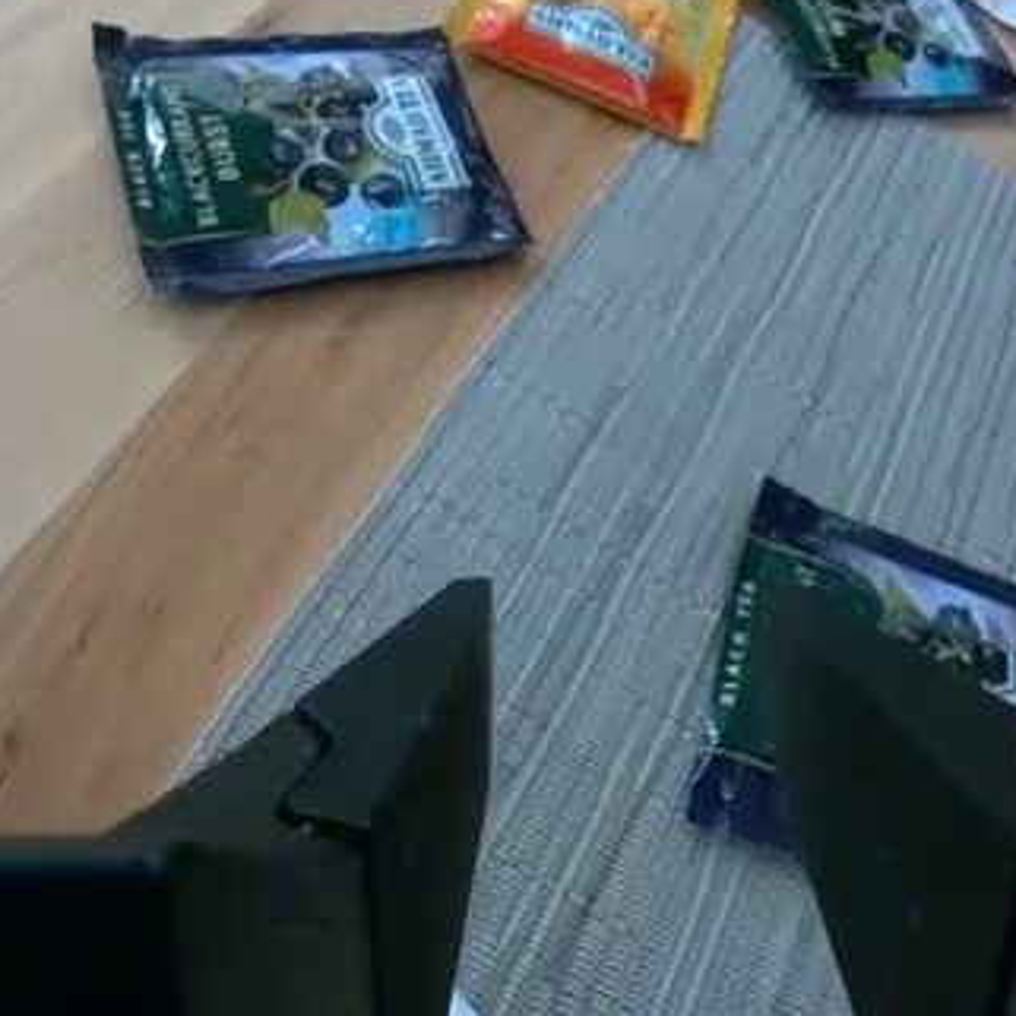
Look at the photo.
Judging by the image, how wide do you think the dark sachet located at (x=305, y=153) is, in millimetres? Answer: 72
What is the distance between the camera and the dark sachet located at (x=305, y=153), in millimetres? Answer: 203
